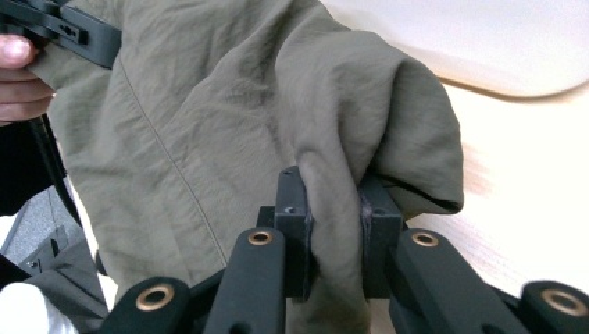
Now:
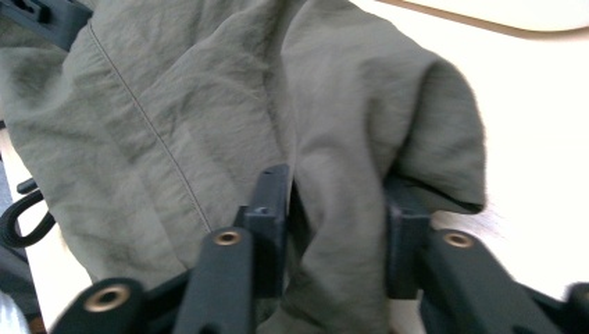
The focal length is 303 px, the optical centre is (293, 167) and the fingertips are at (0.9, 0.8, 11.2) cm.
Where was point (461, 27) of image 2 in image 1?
[463, 93]
